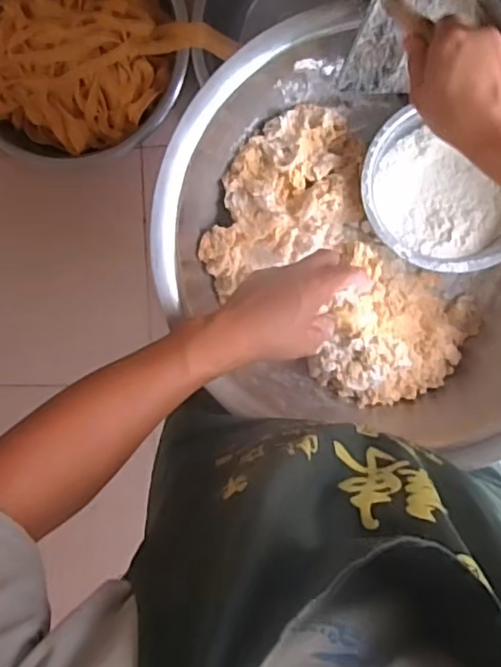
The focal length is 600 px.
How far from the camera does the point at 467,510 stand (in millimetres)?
438

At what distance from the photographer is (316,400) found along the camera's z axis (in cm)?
69.7

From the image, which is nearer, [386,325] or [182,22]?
[386,325]

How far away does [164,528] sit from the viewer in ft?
1.454

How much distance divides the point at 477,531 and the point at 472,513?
19mm

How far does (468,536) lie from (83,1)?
1.236 meters

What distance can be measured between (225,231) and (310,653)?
0.449 metres

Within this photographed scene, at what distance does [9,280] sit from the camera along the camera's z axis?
1449mm

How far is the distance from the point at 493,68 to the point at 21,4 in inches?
43.75

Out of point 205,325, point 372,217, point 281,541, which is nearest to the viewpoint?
point 281,541

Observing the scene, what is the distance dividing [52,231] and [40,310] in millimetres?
202

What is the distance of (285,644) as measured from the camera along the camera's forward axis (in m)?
0.319

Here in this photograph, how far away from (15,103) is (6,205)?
245 millimetres

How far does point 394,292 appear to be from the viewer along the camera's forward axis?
71.0 cm

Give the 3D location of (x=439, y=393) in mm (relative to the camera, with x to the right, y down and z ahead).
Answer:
(210, 63, 717)

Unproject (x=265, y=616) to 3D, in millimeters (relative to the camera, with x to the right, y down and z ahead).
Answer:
(5, 129, 309)

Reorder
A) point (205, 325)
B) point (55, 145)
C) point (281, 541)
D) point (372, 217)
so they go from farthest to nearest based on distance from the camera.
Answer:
point (55, 145), point (372, 217), point (205, 325), point (281, 541)

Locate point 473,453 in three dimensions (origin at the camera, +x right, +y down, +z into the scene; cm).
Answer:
(21.1, 11.0, 62.4)

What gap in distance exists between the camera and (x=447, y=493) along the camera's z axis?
0.455 m

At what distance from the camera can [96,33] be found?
3.803 ft

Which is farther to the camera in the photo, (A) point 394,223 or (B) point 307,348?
(A) point 394,223

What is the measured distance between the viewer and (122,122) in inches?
50.70

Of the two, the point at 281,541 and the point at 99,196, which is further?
the point at 99,196
